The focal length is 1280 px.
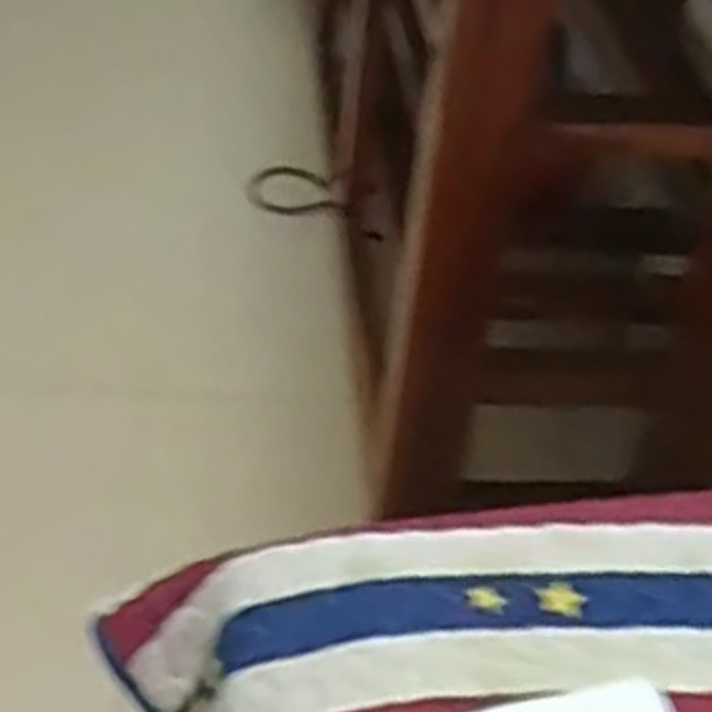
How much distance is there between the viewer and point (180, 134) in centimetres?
158.6

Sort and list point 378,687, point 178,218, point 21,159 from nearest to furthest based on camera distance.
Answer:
point 378,687
point 21,159
point 178,218

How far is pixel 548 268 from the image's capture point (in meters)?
1.294

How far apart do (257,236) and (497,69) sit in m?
0.812

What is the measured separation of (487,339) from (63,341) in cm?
58.8

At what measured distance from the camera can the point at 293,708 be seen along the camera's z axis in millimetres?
593

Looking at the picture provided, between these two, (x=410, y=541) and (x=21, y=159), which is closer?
(x=410, y=541)

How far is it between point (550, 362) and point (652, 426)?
0.109m

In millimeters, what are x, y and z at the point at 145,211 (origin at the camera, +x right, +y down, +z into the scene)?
(-247, -169, 1484)

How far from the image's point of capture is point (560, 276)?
129.8cm

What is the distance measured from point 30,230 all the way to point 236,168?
0.405 m

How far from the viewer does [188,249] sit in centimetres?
154.6

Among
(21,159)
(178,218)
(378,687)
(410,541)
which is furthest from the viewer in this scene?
(178,218)

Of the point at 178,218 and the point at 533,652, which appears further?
the point at 178,218

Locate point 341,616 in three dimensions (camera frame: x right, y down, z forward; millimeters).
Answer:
(-7, 127, 631)

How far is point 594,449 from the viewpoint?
114.3 cm

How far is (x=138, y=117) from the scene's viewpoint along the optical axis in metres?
1.496

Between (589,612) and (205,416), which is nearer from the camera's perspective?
(589,612)

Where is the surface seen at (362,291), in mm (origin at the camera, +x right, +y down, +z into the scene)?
(7, -77, 1505)

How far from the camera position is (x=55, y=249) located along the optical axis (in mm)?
1412

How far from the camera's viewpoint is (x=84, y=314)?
1.469m

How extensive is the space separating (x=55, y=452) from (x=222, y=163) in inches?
17.06

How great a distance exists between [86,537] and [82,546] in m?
0.011
